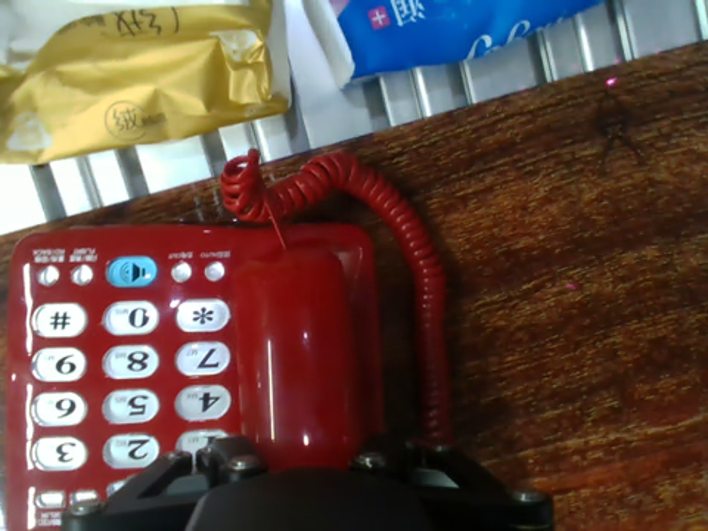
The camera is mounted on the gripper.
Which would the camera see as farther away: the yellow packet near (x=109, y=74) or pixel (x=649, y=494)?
Pixel (x=649, y=494).
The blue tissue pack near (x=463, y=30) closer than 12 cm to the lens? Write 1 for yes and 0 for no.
0
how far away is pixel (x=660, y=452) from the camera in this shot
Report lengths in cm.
35.1 cm.
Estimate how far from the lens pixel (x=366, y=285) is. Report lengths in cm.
30.1 cm.
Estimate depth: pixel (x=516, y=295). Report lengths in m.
0.333 m.
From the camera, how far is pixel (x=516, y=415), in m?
0.341 m.
